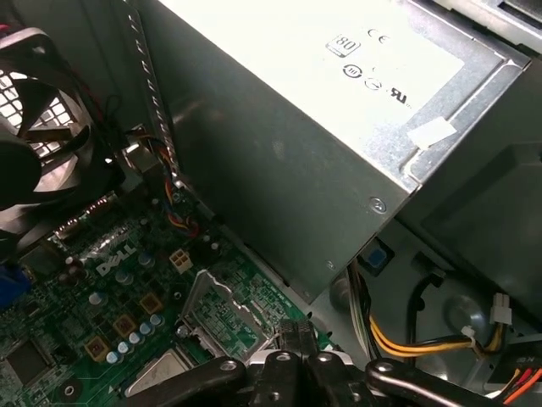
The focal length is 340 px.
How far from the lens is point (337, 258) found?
0.493 ft

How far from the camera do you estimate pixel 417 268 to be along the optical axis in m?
0.24

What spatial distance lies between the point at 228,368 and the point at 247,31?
4.38 inches

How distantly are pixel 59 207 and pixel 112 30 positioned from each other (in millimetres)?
93

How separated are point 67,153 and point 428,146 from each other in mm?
164

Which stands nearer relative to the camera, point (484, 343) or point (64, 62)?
point (64, 62)

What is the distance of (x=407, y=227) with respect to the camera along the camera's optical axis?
259 millimetres

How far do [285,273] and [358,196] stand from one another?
0.403 ft

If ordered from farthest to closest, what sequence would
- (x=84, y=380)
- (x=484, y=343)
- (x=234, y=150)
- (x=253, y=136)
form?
(x=484, y=343) → (x=84, y=380) → (x=234, y=150) → (x=253, y=136)

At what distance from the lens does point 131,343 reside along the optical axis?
0.19 m

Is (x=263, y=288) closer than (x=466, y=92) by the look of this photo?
No

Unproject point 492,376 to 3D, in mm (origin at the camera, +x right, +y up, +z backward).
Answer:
(137, -104, -205)

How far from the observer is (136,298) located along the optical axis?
209mm

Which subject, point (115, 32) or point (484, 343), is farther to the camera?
point (484, 343)

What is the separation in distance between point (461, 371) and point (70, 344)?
241 mm

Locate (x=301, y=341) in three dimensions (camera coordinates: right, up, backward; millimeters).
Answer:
(12, -52, -130)

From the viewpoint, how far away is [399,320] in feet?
0.74

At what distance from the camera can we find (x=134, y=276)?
0.704 feet

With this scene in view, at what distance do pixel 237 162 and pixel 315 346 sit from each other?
3.55 inches

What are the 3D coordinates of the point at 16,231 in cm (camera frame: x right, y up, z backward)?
(-12.6, -1.2, -16.4)

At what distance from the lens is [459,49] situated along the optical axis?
12.2cm

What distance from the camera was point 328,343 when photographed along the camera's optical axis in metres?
0.21

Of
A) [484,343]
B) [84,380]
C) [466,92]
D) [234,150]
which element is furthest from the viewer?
[484,343]
